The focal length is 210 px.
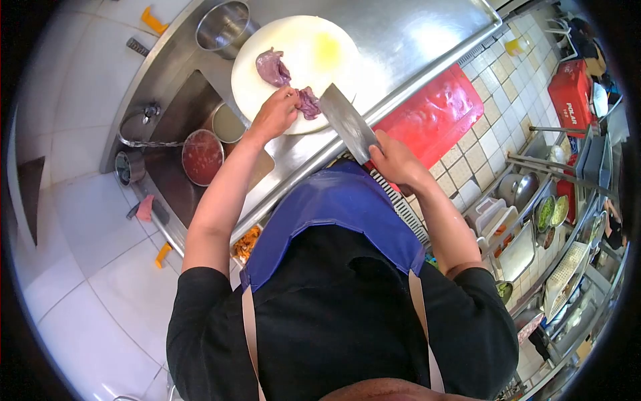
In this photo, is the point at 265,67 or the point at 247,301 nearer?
the point at 247,301

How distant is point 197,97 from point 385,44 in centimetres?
80.3

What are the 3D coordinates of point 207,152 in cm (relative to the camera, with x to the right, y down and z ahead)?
(-54.7, -18.0, 87.3)

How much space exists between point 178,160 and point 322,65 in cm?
86.4

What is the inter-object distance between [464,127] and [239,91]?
94.1 centimetres

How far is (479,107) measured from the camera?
2.423 feet

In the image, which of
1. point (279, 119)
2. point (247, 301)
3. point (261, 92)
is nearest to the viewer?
point (247, 301)

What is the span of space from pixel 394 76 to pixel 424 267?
0.552m

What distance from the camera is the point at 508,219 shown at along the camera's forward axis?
957 mm

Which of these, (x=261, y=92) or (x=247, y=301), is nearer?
(x=247, y=301)

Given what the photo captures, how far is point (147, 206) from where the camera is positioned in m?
0.693

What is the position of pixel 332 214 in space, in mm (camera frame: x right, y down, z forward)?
(13, 30, 250)

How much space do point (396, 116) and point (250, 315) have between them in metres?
0.844

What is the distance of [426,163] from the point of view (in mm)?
837

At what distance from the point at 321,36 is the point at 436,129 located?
630mm

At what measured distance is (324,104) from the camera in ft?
1.554

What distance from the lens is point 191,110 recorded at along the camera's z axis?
2.551 feet

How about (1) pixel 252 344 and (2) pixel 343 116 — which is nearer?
(1) pixel 252 344

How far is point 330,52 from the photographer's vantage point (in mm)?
459

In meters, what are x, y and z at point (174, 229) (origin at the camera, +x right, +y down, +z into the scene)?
(-0.652, 0.178, 0.733)

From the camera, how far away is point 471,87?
0.722 m

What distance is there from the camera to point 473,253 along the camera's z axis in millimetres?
308

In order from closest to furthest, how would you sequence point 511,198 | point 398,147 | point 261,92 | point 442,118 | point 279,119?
point 398,147
point 279,119
point 261,92
point 442,118
point 511,198
